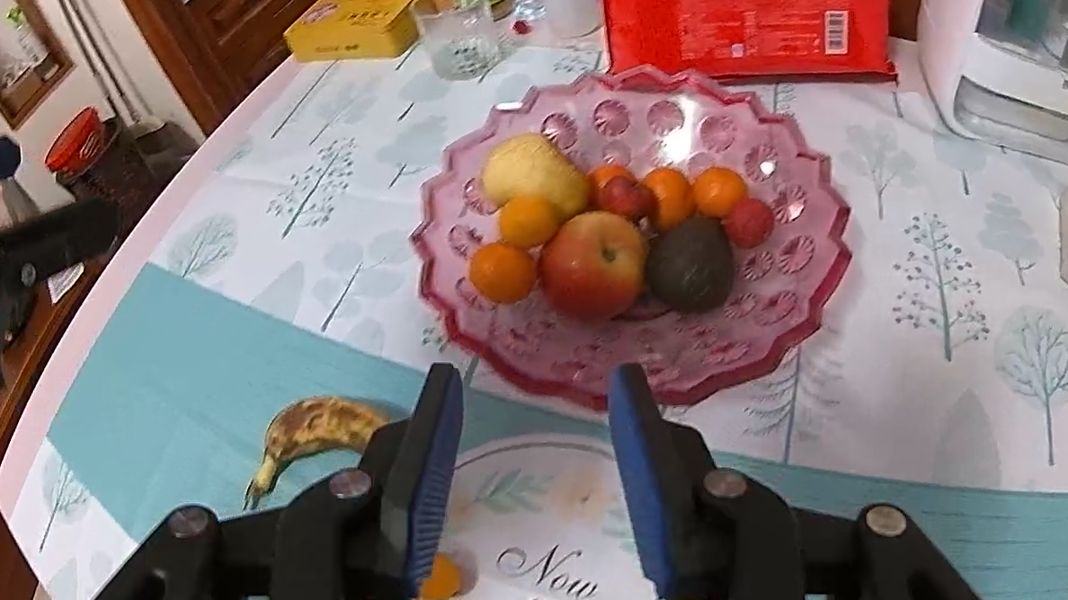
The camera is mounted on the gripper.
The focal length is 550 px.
If the box drawn around the spotted banana is expanded until it covers the dark avocado too, which vertical edge of the box stays where it was, the left or right one?
=> Left
To swap the dark avocado and the spotted banana, which way should someone at the camera slide the dark avocado, right or left?
=> Left
With y measured upward from the image's bottom edge, which of the small orange at (440,588) or the red apple comes first when sorting by y descending?
=> The red apple
